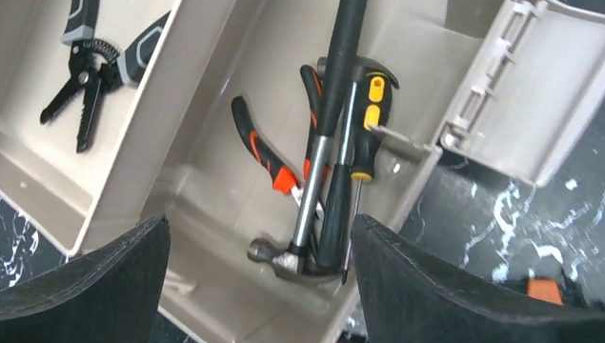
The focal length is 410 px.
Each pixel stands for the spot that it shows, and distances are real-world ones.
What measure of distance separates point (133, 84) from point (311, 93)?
0.137 metres

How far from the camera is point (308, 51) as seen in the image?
14.06 inches

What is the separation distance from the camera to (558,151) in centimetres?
20.9

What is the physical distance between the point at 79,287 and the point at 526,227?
298mm

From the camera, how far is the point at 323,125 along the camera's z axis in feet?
1.024

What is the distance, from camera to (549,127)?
214 millimetres

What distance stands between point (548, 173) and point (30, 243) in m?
0.499

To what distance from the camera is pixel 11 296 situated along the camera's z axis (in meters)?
0.070

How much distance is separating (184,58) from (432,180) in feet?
0.659

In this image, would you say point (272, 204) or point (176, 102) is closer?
point (176, 102)

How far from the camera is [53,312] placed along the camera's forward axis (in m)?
0.064

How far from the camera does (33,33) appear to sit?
28.1 cm

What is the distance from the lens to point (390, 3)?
1.106 feet

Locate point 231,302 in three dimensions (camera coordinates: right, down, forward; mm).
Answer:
(-51, 94, 295)

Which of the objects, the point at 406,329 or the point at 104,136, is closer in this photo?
the point at 406,329

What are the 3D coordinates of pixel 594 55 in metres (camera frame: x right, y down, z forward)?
(0.141, -0.056, 0.213)

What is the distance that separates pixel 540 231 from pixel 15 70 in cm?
39.3

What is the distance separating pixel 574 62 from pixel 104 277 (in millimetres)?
231

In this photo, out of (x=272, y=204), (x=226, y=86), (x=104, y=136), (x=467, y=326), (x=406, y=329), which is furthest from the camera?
(x=226, y=86)

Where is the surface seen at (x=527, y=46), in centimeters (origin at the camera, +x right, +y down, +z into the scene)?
(11.4, -6.4, 22.0)

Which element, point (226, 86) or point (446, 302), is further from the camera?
point (226, 86)

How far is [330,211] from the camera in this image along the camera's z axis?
0.316m

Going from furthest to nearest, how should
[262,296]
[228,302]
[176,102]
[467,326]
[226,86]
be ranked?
[226,86] > [262,296] > [228,302] > [176,102] > [467,326]
